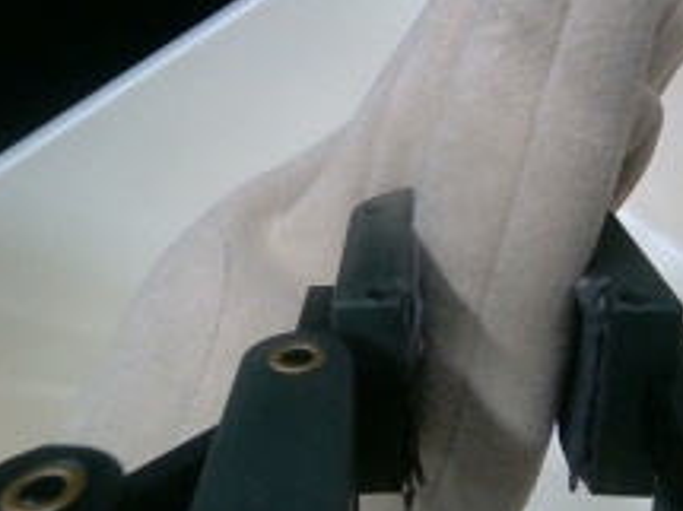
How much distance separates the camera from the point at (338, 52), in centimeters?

21.5 cm, roughly.

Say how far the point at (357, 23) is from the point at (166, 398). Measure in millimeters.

Close to 141 mm.

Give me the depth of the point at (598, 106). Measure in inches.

The camera is 3.1 in from the point at (598, 106).

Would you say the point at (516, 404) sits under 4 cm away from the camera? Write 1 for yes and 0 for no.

0

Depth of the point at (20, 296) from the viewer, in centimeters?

Depth: 21.7 cm.

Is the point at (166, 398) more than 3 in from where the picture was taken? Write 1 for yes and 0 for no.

1

